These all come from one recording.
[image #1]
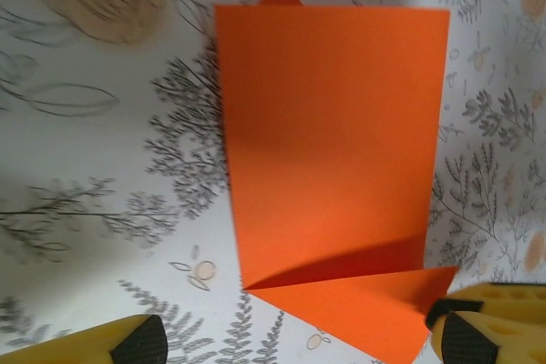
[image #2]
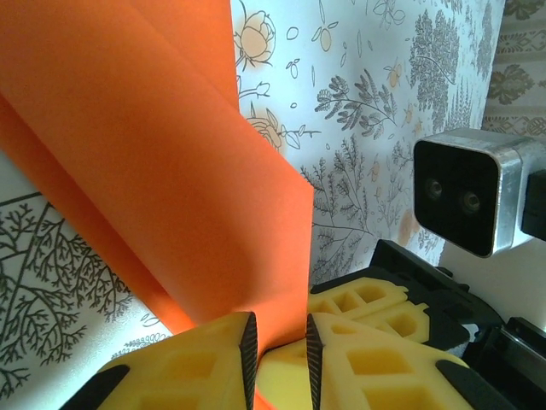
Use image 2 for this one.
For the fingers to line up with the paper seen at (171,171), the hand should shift 2.7 centimetres left.
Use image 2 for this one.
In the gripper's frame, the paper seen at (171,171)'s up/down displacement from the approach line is 4.4 centimetres up.
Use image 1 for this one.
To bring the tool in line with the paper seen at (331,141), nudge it right.
